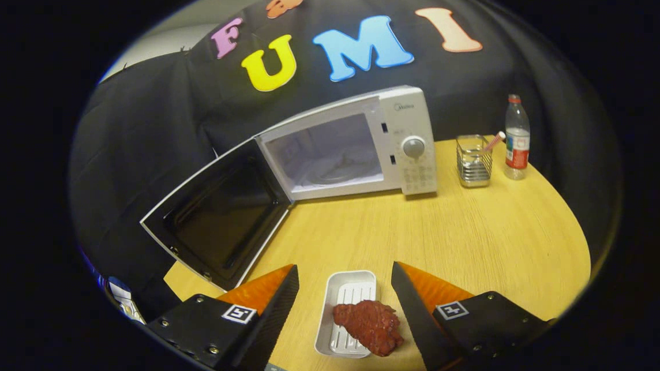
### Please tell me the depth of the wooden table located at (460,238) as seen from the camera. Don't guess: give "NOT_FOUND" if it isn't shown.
23.9 cm.

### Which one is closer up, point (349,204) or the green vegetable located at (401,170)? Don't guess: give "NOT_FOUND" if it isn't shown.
NOT_FOUND

